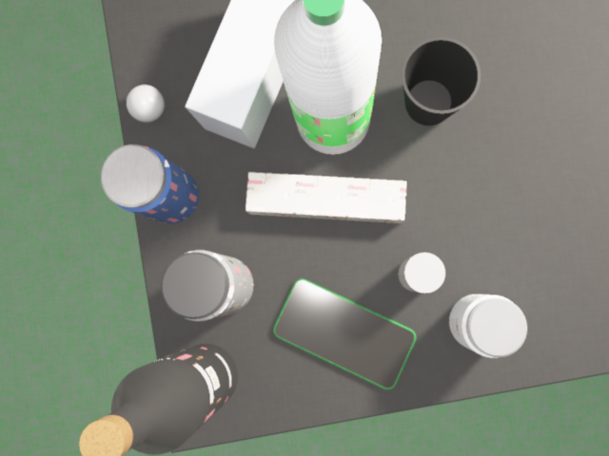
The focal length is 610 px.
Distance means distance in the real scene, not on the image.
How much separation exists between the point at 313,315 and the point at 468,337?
0.181 metres

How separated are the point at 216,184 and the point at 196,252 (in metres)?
0.173

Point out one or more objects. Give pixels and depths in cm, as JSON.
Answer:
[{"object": "phone", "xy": [344, 333], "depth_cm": 70.0}, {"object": "jar", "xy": [488, 325], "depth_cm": 59.7}, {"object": "cup", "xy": [439, 80], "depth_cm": 71.9}, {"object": "bottle", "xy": [164, 403], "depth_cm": 49.3}]

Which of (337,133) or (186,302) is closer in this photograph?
(186,302)

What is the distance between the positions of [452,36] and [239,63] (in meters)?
0.266

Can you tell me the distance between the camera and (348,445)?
1.356 metres

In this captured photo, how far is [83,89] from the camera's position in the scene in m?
1.475

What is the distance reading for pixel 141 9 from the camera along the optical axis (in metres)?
0.762

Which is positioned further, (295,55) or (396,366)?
(396,366)

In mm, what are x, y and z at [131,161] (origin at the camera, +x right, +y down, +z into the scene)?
(-166, -64, 598)

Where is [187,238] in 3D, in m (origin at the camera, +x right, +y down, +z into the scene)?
(-0.137, 0.013, 0.731)

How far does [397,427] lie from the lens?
135.2cm

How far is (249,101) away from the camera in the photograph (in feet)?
2.114

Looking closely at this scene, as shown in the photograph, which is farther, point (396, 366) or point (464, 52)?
point (396, 366)

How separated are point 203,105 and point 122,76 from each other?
0.550 ft

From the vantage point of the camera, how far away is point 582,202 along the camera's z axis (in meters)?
0.704

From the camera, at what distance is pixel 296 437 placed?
1.365 metres

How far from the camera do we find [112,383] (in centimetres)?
140.4
